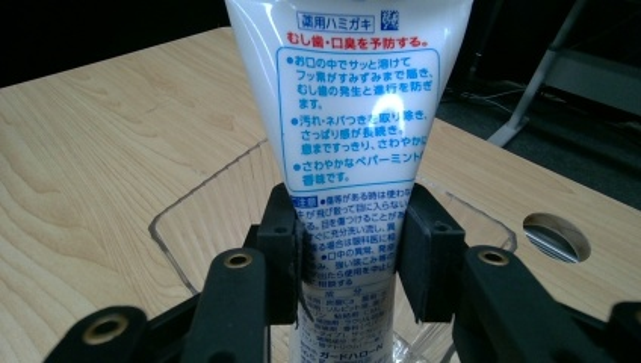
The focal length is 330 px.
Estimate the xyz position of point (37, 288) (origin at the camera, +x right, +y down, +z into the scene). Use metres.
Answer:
(-0.187, 0.070, 0.216)

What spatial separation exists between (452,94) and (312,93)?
6.304 ft

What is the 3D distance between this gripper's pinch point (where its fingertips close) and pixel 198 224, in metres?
0.07

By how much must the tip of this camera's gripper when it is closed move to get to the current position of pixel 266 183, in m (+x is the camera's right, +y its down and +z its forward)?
(-0.036, -0.008, 0.060)

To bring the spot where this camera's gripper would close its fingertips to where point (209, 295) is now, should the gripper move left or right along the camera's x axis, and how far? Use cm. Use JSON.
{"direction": "left", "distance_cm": 2.9}

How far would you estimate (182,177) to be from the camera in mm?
296

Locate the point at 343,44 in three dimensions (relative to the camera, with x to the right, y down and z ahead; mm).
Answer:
(6, -31, 73)

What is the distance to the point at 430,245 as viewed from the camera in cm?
7.4

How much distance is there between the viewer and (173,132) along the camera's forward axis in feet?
1.12

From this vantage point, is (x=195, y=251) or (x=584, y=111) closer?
(x=195, y=251)

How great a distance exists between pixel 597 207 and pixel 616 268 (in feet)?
0.22

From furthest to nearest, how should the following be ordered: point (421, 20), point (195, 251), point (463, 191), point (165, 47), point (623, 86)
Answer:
point (623, 86) → point (165, 47) → point (463, 191) → point (195, 251) → point (421, 20)

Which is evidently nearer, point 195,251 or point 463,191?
point 195,251

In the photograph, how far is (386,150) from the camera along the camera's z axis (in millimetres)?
79

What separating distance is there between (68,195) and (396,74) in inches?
11.98

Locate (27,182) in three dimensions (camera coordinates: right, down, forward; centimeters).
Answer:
(-25.2, 0.0, 28.2)

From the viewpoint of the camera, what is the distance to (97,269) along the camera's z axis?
0.23 metres

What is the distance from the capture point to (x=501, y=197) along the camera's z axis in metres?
0.30

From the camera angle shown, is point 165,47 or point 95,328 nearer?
point 95,328

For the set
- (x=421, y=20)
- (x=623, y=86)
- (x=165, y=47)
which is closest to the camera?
(x=421, y=20)

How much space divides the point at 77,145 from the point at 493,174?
408 mm

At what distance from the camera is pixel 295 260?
77mm

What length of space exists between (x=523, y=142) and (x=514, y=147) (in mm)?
68

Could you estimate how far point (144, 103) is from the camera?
378 millimetres

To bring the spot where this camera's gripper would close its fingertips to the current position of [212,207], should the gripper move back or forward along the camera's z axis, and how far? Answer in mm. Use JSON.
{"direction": "forward", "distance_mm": 35}

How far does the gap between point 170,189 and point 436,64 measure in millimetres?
262

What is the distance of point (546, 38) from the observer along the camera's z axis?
5.226 feet
